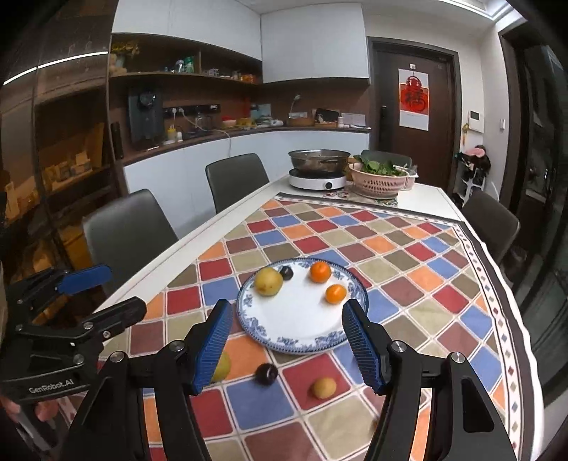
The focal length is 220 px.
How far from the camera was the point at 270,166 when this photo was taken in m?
1.926

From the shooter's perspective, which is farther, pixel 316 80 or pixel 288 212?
pixel 316 80

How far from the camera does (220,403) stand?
0.681 ft

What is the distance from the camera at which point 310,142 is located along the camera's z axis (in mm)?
1873

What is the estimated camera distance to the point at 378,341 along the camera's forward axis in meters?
0.078

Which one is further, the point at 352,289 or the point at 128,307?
the point at 352,289

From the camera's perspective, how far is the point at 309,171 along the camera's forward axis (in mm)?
827

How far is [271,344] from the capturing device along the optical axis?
276mm

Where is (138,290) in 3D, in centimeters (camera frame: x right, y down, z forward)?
(-31.9, 9.9, 38.6)

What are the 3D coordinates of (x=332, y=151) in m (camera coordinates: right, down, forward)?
(0.207, -0.431, 0.938)

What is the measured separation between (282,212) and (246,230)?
152 millimetres

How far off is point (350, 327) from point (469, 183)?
7.250 feet

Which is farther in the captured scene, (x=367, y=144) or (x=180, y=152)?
(x=367, y=144)

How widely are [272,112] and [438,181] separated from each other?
1963 mm

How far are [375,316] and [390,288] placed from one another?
0.082 m

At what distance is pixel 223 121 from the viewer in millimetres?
1622

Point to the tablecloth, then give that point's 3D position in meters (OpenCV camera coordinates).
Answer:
(408, 255), at (0.282, 0.026, 0.456)

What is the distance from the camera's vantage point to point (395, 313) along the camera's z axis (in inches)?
12.57
